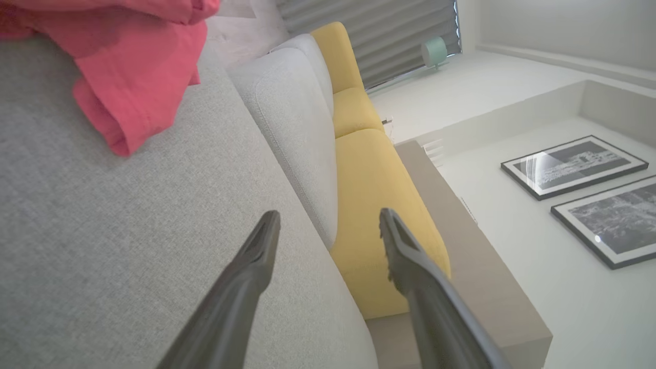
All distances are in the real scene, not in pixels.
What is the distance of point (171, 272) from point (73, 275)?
0.190 feet

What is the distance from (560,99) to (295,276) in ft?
8.037

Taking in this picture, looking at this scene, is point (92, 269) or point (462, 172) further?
point (462, 172)

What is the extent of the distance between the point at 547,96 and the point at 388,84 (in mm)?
1954

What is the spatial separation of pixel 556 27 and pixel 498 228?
2097 mm

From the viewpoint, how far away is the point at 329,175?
87.9 cm

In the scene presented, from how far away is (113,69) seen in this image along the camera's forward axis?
14.3cm

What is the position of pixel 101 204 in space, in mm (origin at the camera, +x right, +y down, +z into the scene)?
(-136, 5, 145)

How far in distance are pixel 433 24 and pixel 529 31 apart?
1.186 m

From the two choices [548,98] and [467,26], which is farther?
[467,26]

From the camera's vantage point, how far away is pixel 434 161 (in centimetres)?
205.9

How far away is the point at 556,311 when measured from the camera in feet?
3.195

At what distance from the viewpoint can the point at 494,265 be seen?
95.2 centimetres

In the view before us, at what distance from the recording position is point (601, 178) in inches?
52.29

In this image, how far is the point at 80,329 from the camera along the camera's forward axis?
0.394 feet

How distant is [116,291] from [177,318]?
1.80 inches

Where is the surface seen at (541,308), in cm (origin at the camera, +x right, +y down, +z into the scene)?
(88.4, 46.7, 100.3)

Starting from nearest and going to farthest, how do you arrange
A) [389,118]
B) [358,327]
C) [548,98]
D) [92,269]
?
1. [92,269]
2. [358,327]
3. [548,98]
4. [389,118]

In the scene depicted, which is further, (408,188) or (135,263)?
(408,188)

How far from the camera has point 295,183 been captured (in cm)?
65.1

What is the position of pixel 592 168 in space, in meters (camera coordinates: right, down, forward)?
(1.557, -0.162, 1.406)

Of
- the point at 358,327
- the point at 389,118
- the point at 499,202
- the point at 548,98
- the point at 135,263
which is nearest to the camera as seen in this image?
the point at 135,263

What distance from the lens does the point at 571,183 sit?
1379 millimetres
